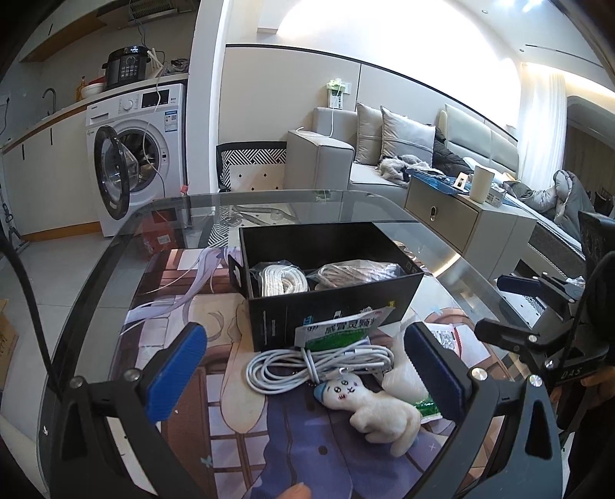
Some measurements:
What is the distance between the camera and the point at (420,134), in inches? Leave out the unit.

53.5

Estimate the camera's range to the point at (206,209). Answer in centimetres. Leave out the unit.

47.9

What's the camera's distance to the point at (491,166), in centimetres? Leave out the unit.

199.9

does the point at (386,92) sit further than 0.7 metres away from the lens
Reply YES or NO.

YES.

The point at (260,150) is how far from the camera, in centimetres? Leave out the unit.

160.9

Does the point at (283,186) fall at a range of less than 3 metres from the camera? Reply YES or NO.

YES.

